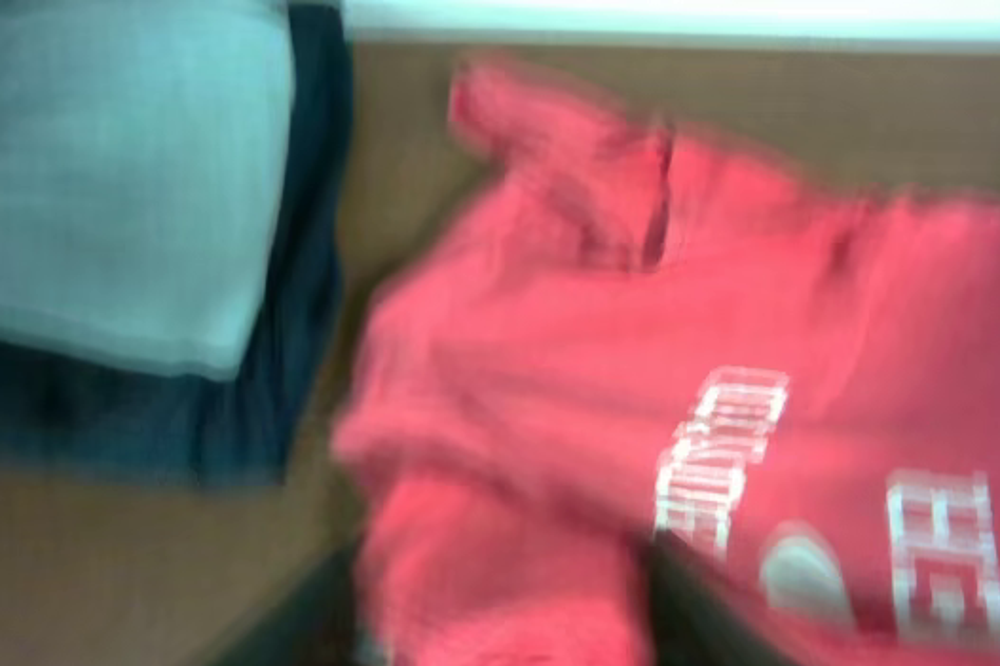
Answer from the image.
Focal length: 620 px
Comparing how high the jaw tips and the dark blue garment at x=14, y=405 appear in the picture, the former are lower.
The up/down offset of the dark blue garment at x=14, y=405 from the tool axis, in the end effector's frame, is 6.3 cm down.
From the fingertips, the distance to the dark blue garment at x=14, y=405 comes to 25.8 cm.
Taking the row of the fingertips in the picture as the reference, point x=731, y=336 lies above it.
